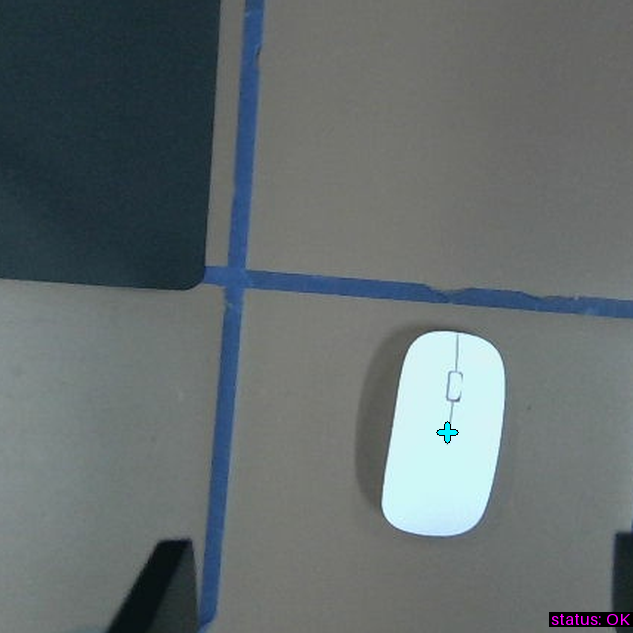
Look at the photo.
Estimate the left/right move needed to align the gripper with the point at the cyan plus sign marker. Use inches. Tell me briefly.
Just about 1.5 inches right.
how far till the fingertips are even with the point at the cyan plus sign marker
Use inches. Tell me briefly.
That'd be 7.8 inches.
